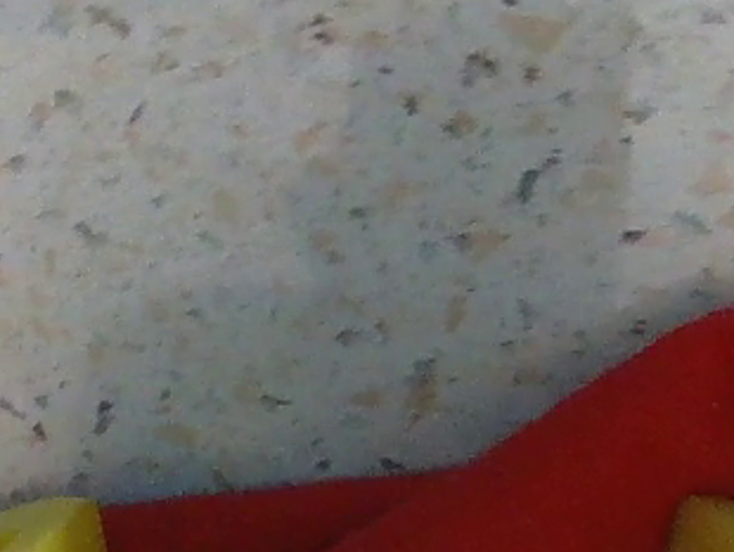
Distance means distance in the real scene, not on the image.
distance from point x=496, y=178 to point x=143, y=150: 0.037 m
point x=496, y=178 distance to camera: 0.093 m
sensor-to-point x=290, y=486 distance: 0.101 m
est. distance point x=685, y=34 to point x=188, y=264: 0.056 m
point x=117, y=138 z-depth: 0.097 m
Distance (point x=287, y=311, point x=117, y=138): 0.026 m
point x=287, y=311 depth from viewpoint: 0.098 m
depth reading for point x=188, y=264: 0.099 m
